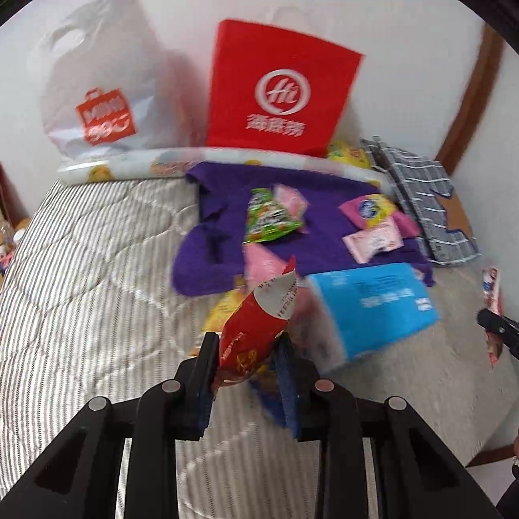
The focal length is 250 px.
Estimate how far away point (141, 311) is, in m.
0.23
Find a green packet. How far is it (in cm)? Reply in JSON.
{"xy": [269, 220], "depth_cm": 27.9}
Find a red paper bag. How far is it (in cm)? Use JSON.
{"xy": [280, 87], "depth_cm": 30.1}
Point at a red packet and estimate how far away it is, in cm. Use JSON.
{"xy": [249, 334], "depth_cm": 9.9}
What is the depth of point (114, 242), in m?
0.27
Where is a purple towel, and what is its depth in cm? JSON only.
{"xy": [209, 260], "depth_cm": 23.6}
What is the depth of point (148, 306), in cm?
23.5
